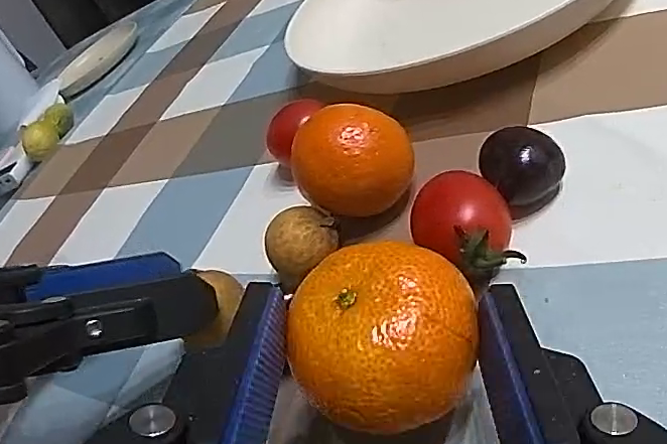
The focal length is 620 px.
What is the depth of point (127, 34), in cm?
118.8
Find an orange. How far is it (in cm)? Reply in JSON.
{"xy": [381, 321], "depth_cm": 12.2}
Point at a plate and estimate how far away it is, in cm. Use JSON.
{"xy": [376, 26], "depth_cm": 39.7}
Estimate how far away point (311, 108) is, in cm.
29.8
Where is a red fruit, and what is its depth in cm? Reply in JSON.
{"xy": [275, 135], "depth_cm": 30.1}
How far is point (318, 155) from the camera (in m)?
0.239
